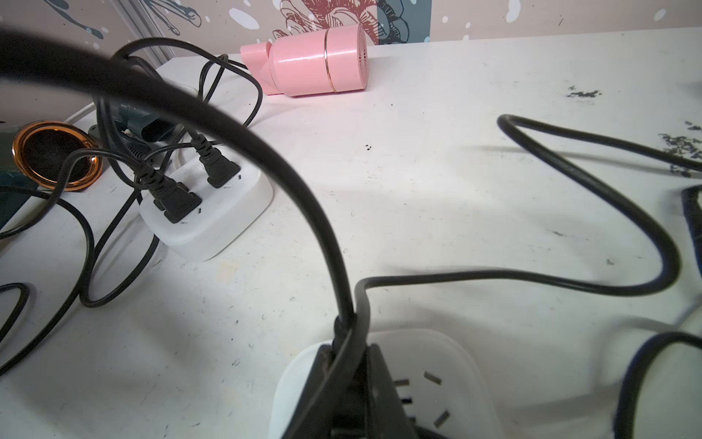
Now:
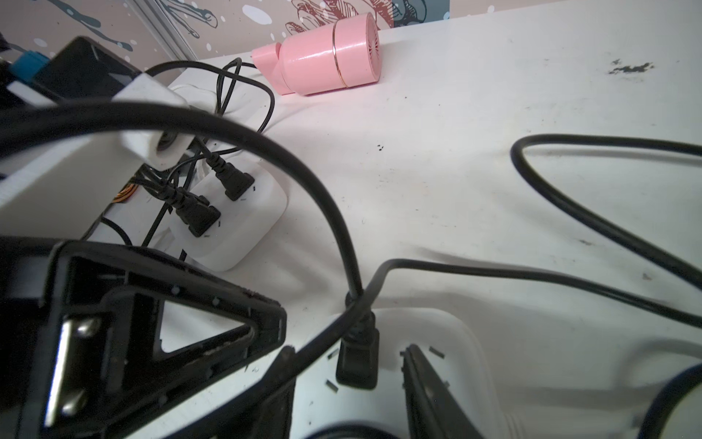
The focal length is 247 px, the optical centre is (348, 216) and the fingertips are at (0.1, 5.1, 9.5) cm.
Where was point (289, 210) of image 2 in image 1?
[275, 203]
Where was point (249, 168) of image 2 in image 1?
[234, 158]
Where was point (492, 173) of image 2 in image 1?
[473, 173]
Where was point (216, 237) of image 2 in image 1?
[196, 224]
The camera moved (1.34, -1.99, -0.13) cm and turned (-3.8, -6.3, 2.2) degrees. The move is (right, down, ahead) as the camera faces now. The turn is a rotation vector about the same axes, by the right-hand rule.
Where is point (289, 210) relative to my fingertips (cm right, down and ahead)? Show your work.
Match in image 1: (275, 203)
Lens distortion: small
Corrected for the turn = (275, 203) rotated by (3.8, 6.3, -2.2) degrees = (303, 189)
Shift in y = 189 - 210 = -21 px
Pixels from centre = 189 - 216 = -27 px
Depth = (focal length · move down - pixels from centre · move ahead) / shift = (247 · (-1.99) - (-27) · (-0.13)) / (-21) = (-491.53 - 3.51) / (-21) = -495.04 / (-21) = 23.6 cm
Right of the camera = (x - centre x) · depth / focal length = (289 - 348) · 23.6 / 247 = -5.6 cm
Down from the camera = (y - centre y) · depth / focal length = (210 - 216) · 23.6 / 247 = -0.6 cm
From the fingertips = (right, down, depth) - fingertips = (-5.6, -0.6, 23.6) - (0.1, 5.1, 9.5) = (-5.7, -5.7, 14.1) cm
Between the fingers? no
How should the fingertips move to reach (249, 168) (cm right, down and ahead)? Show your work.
Match in image 1: (234, 158)
Lens distortion: small
Corrected for the turn = (234, 158) rotated by (3.8, 6.3, -2.2) degrees = (262, 147)
Shift in y = 147 - 168 = -21 px
Pixels from centre = 147 - 216 = -69 px
Depth = (focal length · move down - pixels from centre · move ahead) / shift = (247 · (-1.99) - (-69) · (-0.13)) / (-21) = (-491.53 - 8.97) / (-21) = -500.5 / (-21) = 23.8 cm
Right of the camera ≈ -9.6 cm
Down from the camera ≈ -4.3 cm
From the fingertips = (right, down, depth) - fingertips = (-9.6, -4.3, 23.8) - (0.1, 5.1, 9.5) = (-9.7, -9.4, 14.3) cm
Between the fingers? no
